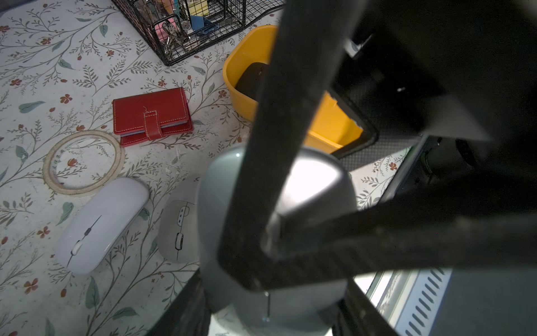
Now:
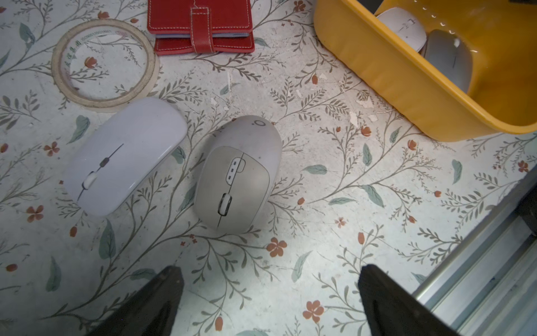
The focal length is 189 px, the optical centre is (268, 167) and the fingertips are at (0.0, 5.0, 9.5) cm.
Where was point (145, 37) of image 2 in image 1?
[113, 137]
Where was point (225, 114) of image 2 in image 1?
[177, 177]
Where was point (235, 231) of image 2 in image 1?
[192, 260]
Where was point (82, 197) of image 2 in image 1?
[71, 262]
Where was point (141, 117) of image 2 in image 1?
[113, 193]
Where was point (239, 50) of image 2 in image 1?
[182, 132]
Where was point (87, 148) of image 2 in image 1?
[72, 225]
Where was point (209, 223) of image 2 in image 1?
[172, 259]
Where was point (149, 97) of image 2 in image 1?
[119, 178]
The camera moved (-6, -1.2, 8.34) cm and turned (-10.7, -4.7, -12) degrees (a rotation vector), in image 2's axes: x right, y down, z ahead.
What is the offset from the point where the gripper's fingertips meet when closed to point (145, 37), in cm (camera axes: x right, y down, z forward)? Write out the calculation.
Match in image 1: (113, 137)
Lens distortion: small, but non-square pixels can throw off triangulation
Depth by eye ≈ 19.2 cm
Right of the camera ≈ -12.5 cm
Down from the camera ≈ -12.4 cm
Offset = (right, down, depth) - fingertips = (-12.5, -12.4, 19.2) - (0.0, 5.0, 9.5) = (-12.5, -17.4, 9.7) cm
Between the fingers? no
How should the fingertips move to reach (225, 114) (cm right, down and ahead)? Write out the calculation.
Match in image 1: (177, 177)
Lens distortion: small
Without the rotation = (177, 177) rotated by (10.7, 4.7, 12) degrees = (198, 125)
Parallax in x = 198 - 225 = -27 px
Pixels from centre = 198 - 268 = -70 px
Depth = (focal length * move right - pixels from centre * move ahead) / parallax = (189 * (-6) - (-70) * 8.34) / (-27) = (-1134 - (-583.8)) / (-27) = -550.2 / (-27) = 20.4 cm
Right of the camera ≈ -4.6 cm
Down from the camera ≈ -5.3 cm
Offset = (right, down, depth) - fingertips = (-4.6, -5.3, 20.4) - (0.0, 5.0, 9.5) = (-4.6, -10.3, 10.9) cm
Between the fingers? no
